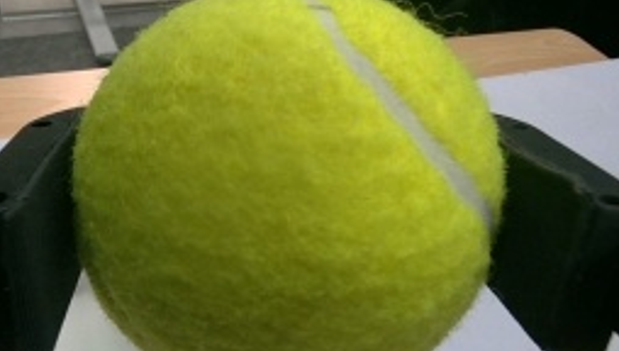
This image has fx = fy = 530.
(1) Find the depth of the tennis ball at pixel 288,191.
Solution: 2.1 inches
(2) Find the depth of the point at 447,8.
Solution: 69.0 inches
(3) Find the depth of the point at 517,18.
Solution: 62.5 inches
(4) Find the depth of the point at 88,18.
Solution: 62.3 inches
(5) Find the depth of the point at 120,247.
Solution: 2.4 inches
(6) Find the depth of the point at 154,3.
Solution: 72.5 inches
